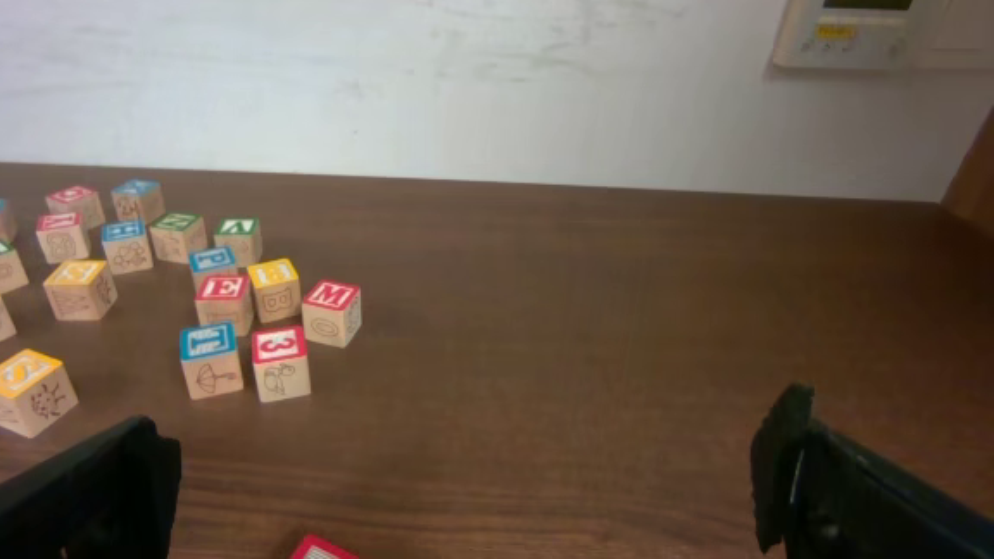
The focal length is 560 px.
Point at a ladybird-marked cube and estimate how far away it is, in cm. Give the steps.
Location: (25, 389)
Edge pixels: (6, 360), (49, 425)
Apparent span = √((49 - 6)² + (425 - 360)²) = 78 px
Physical span ≈ 4.3 cm
Distance from the camera = focal length · physical span / apparent span = 560 · 4.3 / 78 = 30.9 cm
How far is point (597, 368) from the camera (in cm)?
36.9
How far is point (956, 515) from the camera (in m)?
0.06
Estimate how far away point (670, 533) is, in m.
0.27
